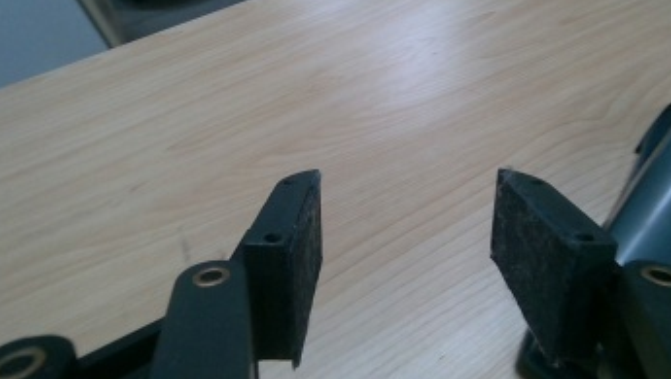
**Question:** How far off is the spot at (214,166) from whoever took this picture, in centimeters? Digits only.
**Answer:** 32.6

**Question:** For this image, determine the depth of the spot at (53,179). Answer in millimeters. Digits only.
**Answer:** 341

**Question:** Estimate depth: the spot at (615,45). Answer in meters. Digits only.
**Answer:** 0.347

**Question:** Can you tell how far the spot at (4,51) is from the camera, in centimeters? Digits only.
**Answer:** 118.9

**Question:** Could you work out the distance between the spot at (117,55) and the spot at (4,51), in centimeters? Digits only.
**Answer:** 103.7

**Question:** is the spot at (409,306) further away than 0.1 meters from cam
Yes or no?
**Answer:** Yes

